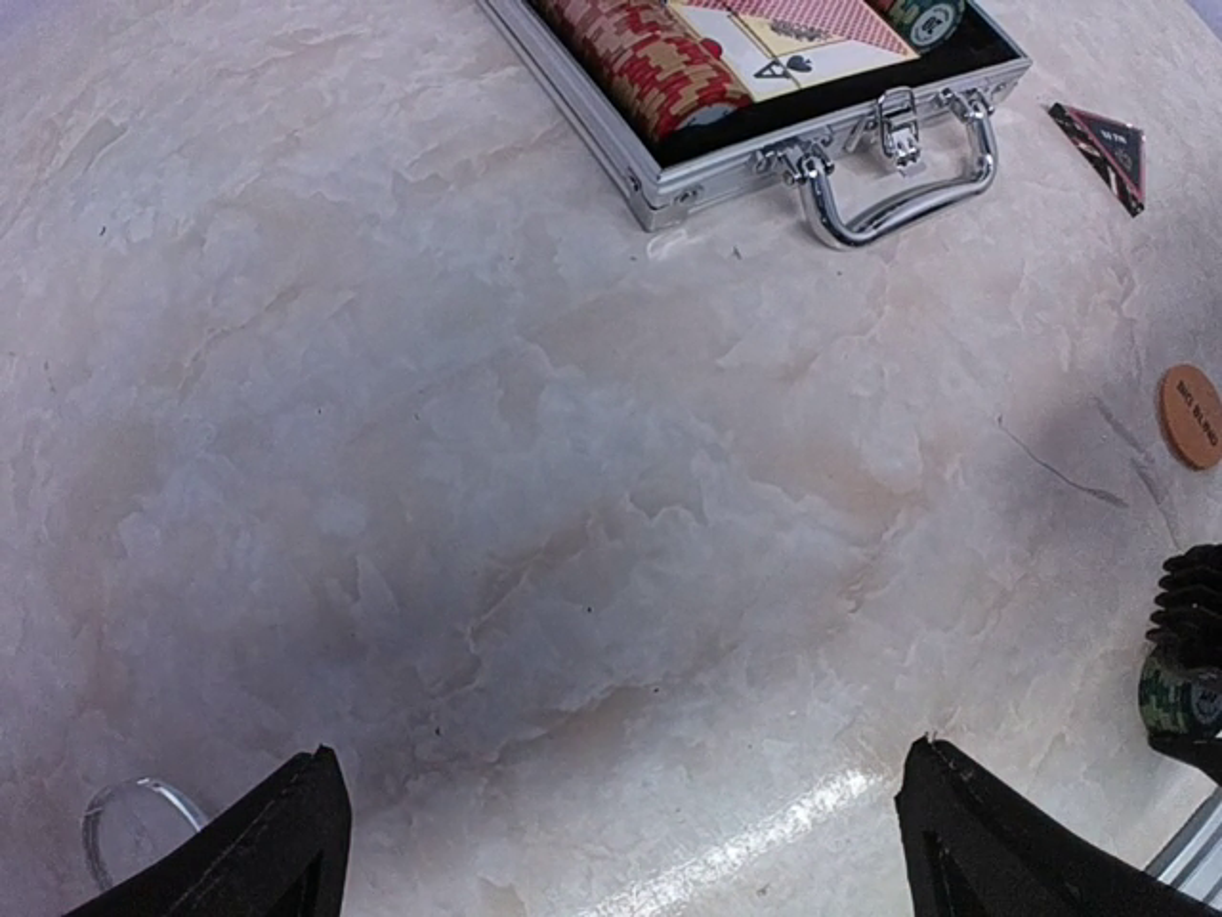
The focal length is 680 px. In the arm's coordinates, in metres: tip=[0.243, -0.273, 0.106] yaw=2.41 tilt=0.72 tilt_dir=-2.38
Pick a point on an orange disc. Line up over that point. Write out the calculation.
Orange disc: pixel (1190, 402)
Going straight down, the gripper lands at: (598, 717)
Gap right in the image ≈ 0.265 m
Gap up in the image ≈ 0.102 m
Image right, in the arm's axes = (cos(yaw), sin(yaw)) = (cos(2.41), sin(2.41)) = (-0.744, 0.668)
Image up, in the arm's axes = (-sin(yaw), cos(yaw)) = (-0.668, -0.744)
Move = gap right * image right + gap up * image up = 0.265 * (-0.744, 0.668) + 0.102 * (-0.668, -0.744) = (-0.265, 0.101) m
New position = tip + move = (0.243, -0.273) + (-0.265, 0.101) = (-0.022, -0.172) m
Length of the move = sqrt((-0.265)^2 + 0.101^2) = 0.284 m
Lined up before the move (within 0.02 m)? 0.284 >= 0.02, so no
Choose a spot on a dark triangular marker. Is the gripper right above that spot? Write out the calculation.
Dark triangular marker: pixel (1114, 148)
Going straight down, the gripper lands at: (598, 717)
Gap right in the image ≈ 0.261 m
Gap up in the image ≈ 0.235 m
Image right, in the arm's axes = (cos(yaw), sin(yaw)) = (cos(2.41), sin(2.41)) = (-0.744, 0.668)
Image up, in the arm's axes = (-sin(yaw), cos(yaw)) = (-0.668, -0.744)
Move = gap right * image right + gap up * image up = 0.261 * (-0.744, 0.668) + 0.235 * (-0.668, -0.744) = (-0.351, 0.000) m
New position = tip + move = (0.243, -0.273) + (-0.351, 0.000) = (-0.108, -0.273) m
Length of the move = sqrt((-0.351)^2 + 0.000^2) = 0.351 m
Lined up (within 0.02 m)? 0.351 >= 0.02, so no
